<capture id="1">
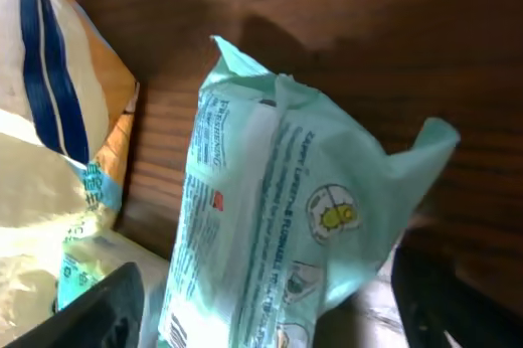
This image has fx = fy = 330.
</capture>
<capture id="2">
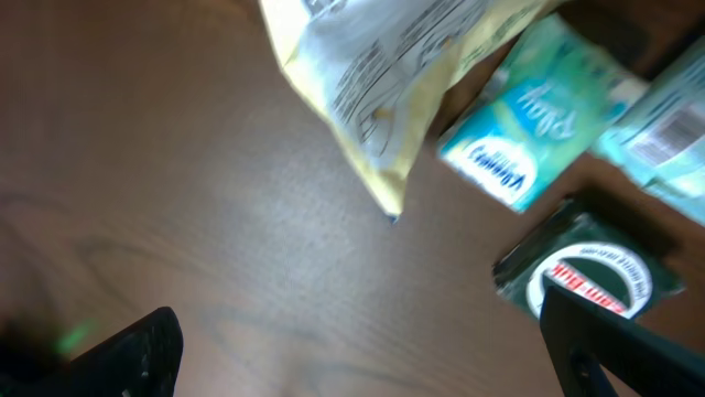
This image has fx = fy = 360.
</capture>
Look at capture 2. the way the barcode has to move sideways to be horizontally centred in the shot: left.
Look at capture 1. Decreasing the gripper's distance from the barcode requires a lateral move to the left.
